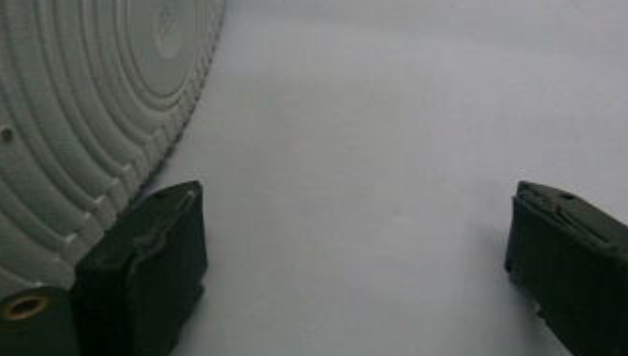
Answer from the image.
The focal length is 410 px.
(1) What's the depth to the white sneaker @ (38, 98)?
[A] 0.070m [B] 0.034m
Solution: [A]
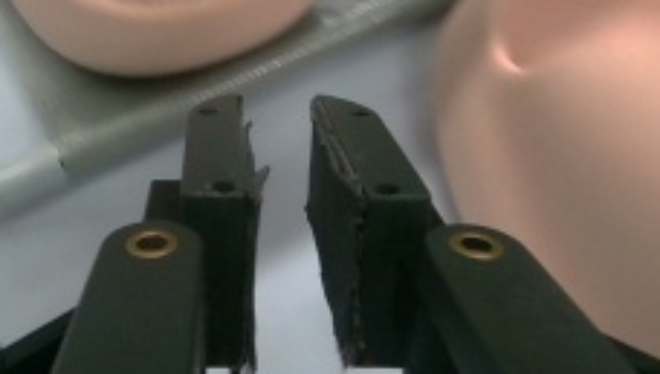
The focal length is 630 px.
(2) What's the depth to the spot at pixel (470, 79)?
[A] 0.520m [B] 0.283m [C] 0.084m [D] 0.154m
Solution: [D]
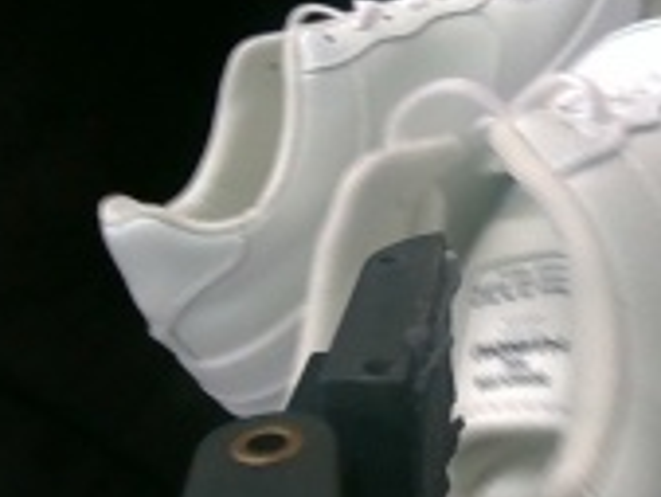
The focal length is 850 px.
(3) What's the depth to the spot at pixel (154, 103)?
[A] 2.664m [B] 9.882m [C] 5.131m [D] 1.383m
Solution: [D]
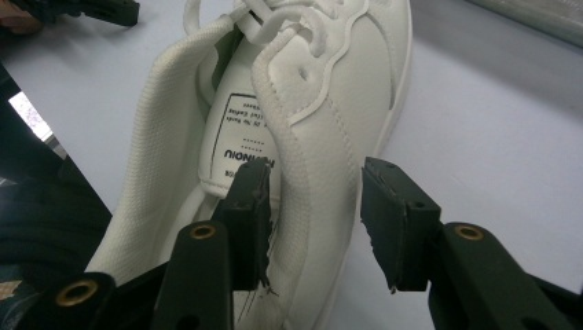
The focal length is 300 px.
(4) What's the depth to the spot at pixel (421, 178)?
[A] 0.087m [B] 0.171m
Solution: [B]
